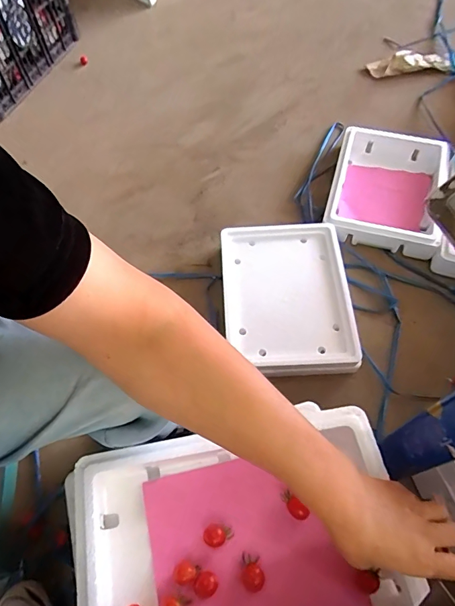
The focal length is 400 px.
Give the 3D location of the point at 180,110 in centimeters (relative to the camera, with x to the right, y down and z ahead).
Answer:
(-18.0, -70.7, 154.5)

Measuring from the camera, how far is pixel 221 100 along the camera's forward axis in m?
1.475

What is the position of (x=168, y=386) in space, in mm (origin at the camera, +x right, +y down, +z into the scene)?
(-46, 66, 304)

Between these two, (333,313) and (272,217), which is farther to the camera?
(272,217)

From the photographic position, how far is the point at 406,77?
51.10 inches

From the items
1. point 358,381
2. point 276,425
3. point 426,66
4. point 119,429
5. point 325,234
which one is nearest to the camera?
point 276,425

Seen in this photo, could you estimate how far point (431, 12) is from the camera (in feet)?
4.754

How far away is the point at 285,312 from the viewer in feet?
2.840

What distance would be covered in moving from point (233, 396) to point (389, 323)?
679 mm

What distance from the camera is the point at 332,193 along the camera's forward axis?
1.010 meters

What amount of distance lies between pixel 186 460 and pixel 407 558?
0.836 feet

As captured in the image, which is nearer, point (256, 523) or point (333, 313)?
point (256, 523)

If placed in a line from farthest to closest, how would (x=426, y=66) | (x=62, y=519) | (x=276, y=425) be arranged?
(x=426, y=66) > (x=62, y=519) > (x=276, y=425)

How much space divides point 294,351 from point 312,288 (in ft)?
0.503

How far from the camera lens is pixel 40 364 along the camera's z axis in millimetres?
365

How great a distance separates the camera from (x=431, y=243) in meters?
0.928

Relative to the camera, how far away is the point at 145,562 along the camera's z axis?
1.414 ft

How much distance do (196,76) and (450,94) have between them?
0.856 m

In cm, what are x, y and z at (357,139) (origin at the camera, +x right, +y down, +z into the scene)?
(33.8, -42.2, 111.2)

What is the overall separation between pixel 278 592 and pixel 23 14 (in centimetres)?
153.8

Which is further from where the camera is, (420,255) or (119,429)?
(420,255)

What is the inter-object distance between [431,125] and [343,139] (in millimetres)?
325

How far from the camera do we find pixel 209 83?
1538 millimetres
